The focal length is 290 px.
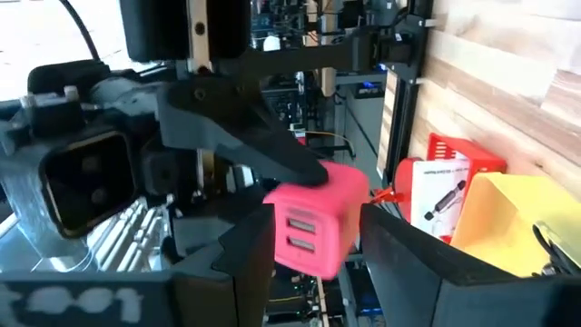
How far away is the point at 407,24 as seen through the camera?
57.7 centimetres

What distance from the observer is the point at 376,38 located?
55.9 cm

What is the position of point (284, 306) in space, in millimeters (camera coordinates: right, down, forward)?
(-103, 1871, 3915)

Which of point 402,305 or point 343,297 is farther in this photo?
point 343,297

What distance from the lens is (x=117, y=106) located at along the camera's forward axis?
161 mm

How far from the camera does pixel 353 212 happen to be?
0.115 metres

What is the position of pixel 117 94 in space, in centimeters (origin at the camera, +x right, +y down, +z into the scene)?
(-11.7, -4.8, 19.5)

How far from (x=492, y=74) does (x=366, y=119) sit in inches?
148.72

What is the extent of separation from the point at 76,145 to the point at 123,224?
4.017 metres

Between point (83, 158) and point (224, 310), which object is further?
point (83, 158)

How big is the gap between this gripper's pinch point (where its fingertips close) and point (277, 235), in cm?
2.1

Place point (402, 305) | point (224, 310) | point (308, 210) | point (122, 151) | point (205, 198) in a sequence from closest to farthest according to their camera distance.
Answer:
point (224, 310)
point (402, 305)
point (308, 210)
point (122, 151)
point (205, 198)

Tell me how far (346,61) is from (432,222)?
1.062 ft

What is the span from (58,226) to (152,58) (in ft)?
0.286

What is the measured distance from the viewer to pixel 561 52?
29.8 cm

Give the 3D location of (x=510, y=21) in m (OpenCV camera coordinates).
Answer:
(0.269, -0.179, 0.359)

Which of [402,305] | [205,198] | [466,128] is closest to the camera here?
[402,305]

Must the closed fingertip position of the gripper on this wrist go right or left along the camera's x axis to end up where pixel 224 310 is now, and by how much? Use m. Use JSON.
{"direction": "left", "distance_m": 0.022}

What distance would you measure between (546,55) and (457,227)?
0.222m

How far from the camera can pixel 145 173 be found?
15.7 centimetres

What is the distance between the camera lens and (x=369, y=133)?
13.017 ft

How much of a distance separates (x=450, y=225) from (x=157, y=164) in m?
0.427

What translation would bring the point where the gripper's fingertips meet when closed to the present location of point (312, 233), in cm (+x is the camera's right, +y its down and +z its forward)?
(-0.2, 0.6, 0.0)

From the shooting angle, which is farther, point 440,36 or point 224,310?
point 440,36

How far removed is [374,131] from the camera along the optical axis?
12.376 feet

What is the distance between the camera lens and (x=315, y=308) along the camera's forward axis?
3.612 meters

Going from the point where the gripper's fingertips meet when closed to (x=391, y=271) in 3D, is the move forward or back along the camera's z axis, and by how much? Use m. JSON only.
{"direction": "back", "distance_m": 0.030}
